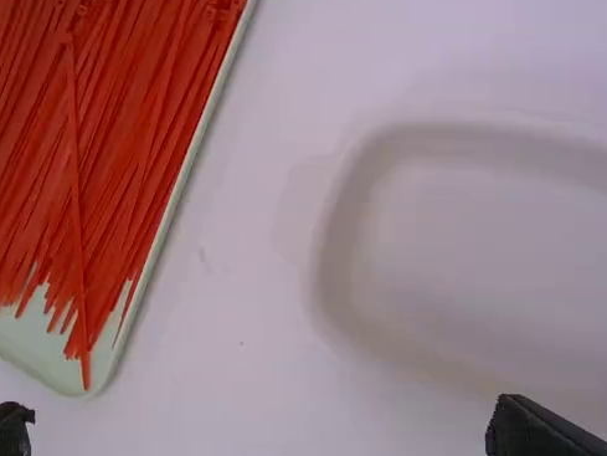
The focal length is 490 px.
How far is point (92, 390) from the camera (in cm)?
34.2
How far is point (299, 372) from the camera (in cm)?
29.9
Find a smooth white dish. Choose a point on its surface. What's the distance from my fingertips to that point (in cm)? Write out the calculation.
Where the fingertips would meet: at (262, 426), depth ≈ 9.5 cm
Smooth white dish: at (338, 256), depth ≈ 28.3 cm
Ahead = object depth - fingertip depth = 28.3 - 9.5 = 18.8 cm
Right of the fingertips ≈ 4.5 cm
Down from the fingertips ≈ -3.0 cm
Straight-line distance = √(ahead² + right² + down²) = √(18.8² + 4.5² + (-3.0)²) = 19.6 cm
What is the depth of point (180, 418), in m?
0.322
